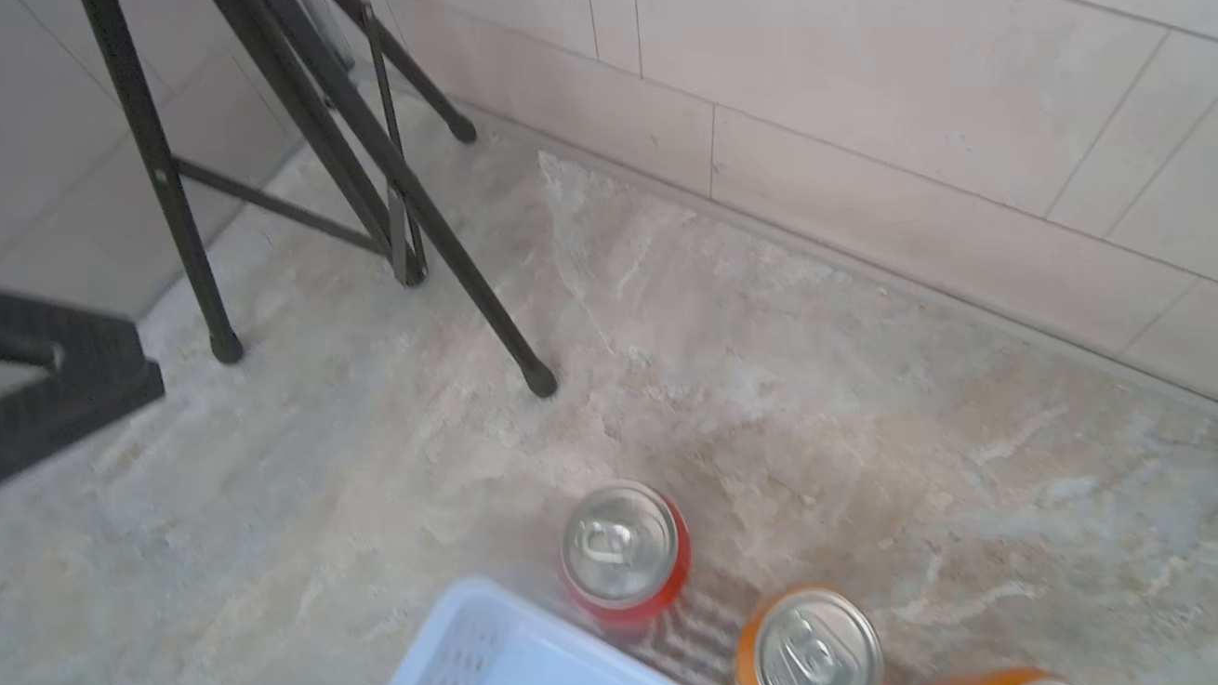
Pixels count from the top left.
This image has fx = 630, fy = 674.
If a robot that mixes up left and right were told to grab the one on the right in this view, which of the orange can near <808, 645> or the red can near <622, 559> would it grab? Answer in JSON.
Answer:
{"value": "the red can"}
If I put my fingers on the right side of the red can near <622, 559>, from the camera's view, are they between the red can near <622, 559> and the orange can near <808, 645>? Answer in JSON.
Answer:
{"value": "yes"}
